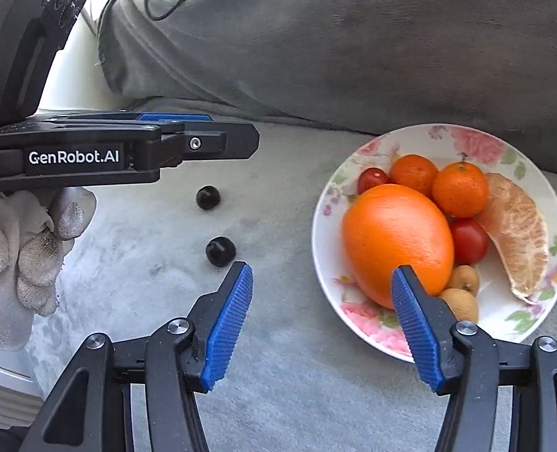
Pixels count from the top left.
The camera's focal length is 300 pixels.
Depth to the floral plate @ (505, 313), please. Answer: 13.3 centimeters
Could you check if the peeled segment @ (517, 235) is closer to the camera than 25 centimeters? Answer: yes
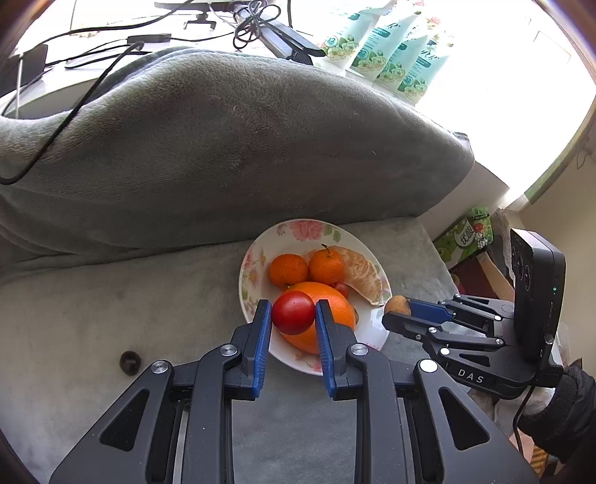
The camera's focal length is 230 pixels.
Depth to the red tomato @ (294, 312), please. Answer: 10.9 centimeters
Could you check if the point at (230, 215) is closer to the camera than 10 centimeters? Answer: no
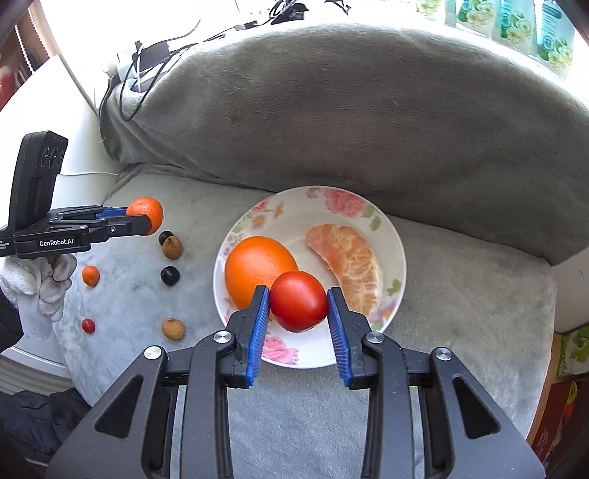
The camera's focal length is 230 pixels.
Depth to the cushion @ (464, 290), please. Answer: 18.0 centimeters
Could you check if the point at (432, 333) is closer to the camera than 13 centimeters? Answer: no
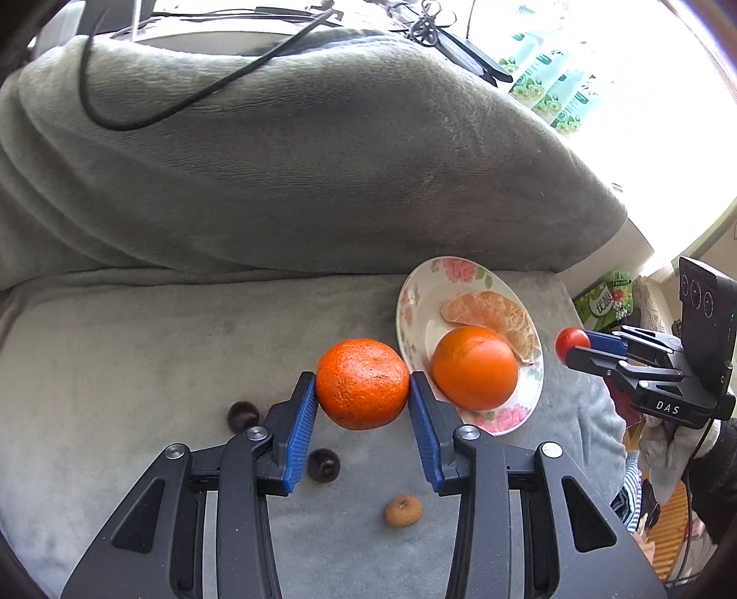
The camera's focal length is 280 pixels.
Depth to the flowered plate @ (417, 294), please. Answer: 24.9 centimeters
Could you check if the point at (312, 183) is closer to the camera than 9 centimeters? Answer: no
